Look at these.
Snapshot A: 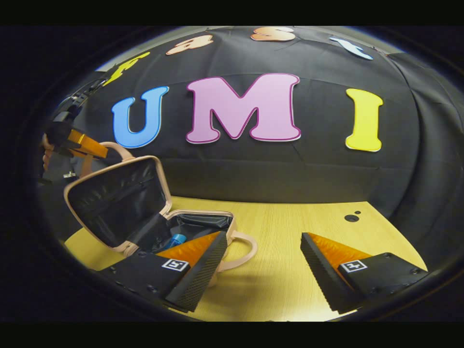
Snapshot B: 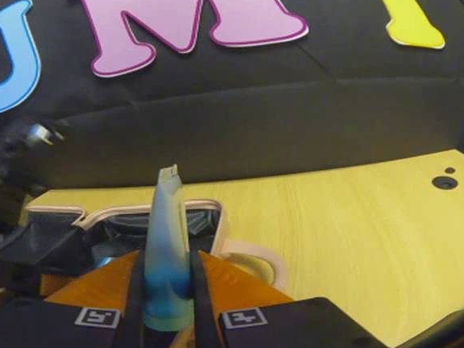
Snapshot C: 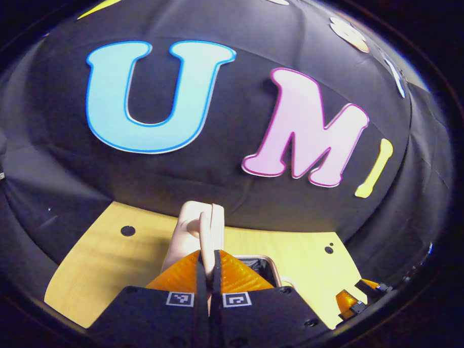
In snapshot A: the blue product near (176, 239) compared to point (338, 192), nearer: blue product near (176, 239)
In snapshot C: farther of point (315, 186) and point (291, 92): point (315, 186)
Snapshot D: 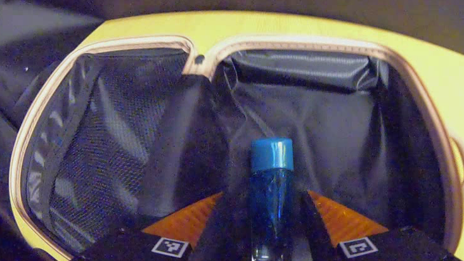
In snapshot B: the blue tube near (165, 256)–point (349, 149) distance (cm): 44
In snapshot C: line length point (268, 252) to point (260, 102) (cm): 57
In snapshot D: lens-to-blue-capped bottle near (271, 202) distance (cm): 15
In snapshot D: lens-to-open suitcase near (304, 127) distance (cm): 21
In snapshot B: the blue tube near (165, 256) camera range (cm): 12
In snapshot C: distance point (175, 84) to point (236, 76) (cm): 12
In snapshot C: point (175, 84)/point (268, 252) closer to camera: point (175, 84)
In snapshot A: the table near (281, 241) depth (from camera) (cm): 33
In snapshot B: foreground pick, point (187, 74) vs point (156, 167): point (187, 74)
